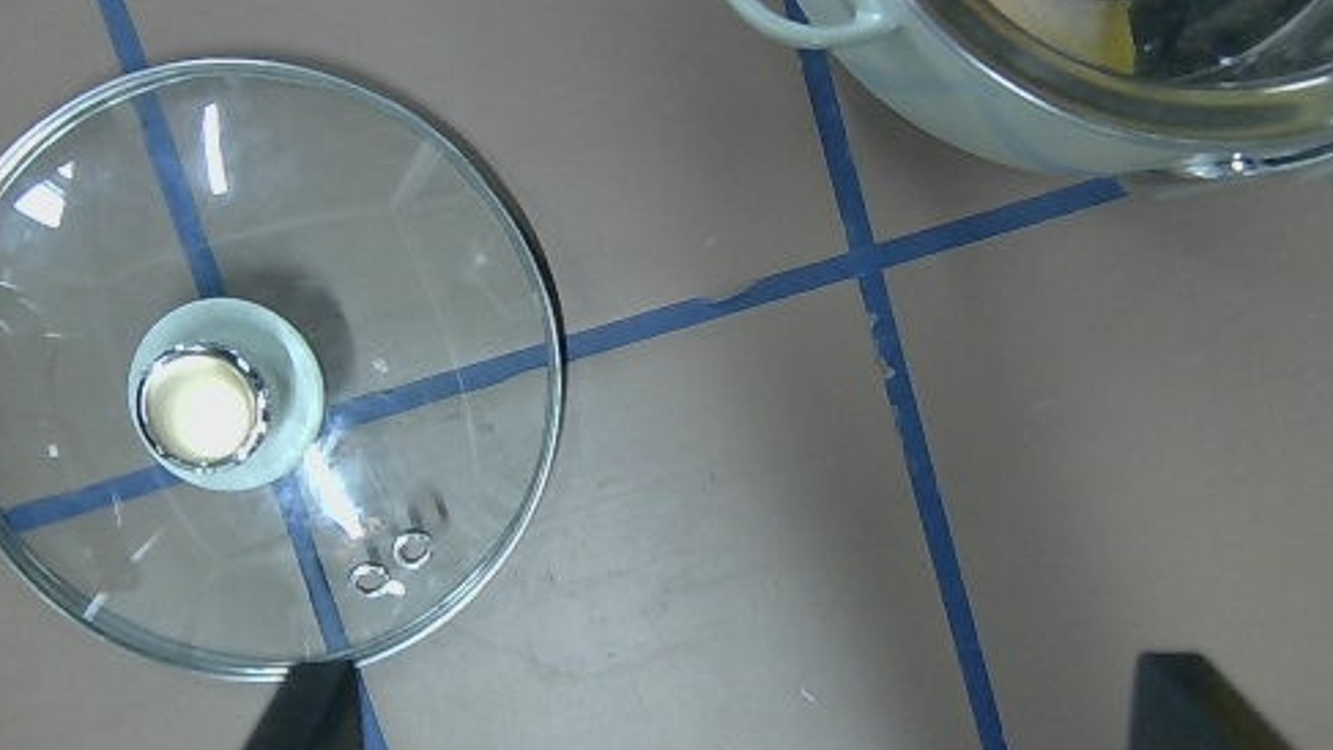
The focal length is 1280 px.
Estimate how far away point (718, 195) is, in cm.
48.2
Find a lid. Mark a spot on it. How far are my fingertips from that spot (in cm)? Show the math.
Where the fingertips would meet: at (744, 690), depth ≈ 15.9 cm
Lid: at (250, 340), depth ≈ 44.4 cm
Ahead = object depth - fingertip depth = 44.4 - 15.9 = 28.5 cm
Right of the fingertips ≈ -15.1 cm
Down from the fingertips ≈ -5.2 cm
Total distance = sqrt(ahead^2 + right^2 + down^2) = sqrt(28.5^2 + (-15.1)^2 + (-5.2)^2) = 32.7 cm
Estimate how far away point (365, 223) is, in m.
0.483
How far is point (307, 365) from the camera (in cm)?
45.7
